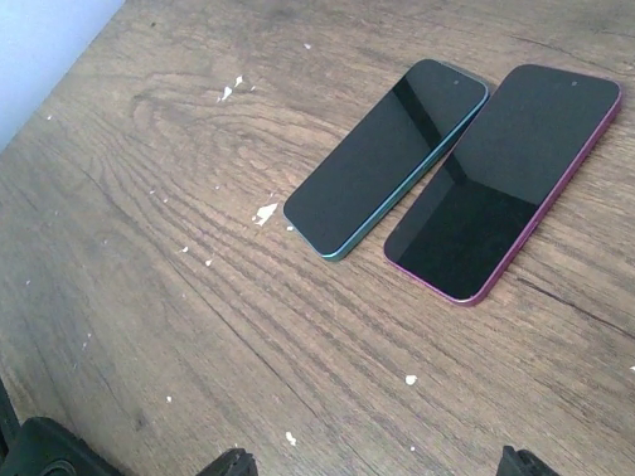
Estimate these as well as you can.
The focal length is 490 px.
1. What's your best estimate of how long the dark phone near (421, 116) is, in millimetres? Tell me briefly.
147 mm, roughly.
2. How long is the magenta-edged phone near (519, 151) in reality, in millimetres? Answer in a sentence.
That's around 147 mm.
3. what depth is the dark phone near (421, 116) at
I need it in millimetres. Tell me briefly.
Approximately 317 mm.
